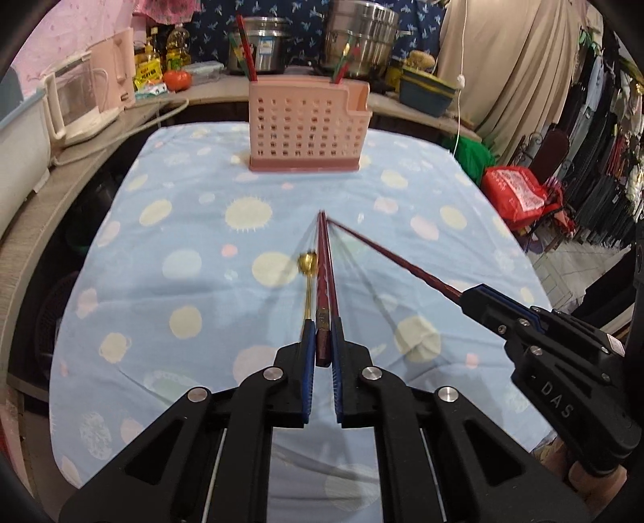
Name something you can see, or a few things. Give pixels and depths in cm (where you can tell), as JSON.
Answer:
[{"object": "pink appliance", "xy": [117, 72]}, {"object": "dark red chopstick", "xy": [323, 274]}, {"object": "pink utensil holder", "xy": [307, 128], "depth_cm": 32.4}, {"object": "blue basin", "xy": [428, 91], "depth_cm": 63.6}, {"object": "blue dotted tablecloth", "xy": [181, 225], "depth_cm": 27.7}, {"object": "red bag", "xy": [514, 193], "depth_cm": 80.6}]

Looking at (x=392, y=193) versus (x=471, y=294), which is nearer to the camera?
(x=471, y=294)

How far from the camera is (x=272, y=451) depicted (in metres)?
0.149

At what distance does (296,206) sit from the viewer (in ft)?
1.062

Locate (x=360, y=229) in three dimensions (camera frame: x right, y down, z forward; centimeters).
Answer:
(4.9, -4.1, 31.3)

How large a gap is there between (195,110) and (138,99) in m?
0.206

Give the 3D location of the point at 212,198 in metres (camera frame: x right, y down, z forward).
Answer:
(-0.154, -0.088, 0.315)

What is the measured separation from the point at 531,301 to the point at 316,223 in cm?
35.3

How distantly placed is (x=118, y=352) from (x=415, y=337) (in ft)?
0.982

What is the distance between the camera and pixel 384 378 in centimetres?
7.4

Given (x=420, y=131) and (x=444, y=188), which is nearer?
(x=444, y=188)

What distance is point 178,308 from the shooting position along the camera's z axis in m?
0.211

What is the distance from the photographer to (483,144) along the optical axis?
44.34 inches

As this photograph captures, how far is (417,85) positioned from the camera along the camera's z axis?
0.641m

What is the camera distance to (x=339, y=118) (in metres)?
0.320

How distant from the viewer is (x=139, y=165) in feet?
1.162

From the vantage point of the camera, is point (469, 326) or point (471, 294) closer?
point (471, 294)

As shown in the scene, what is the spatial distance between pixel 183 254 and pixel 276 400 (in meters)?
0.237
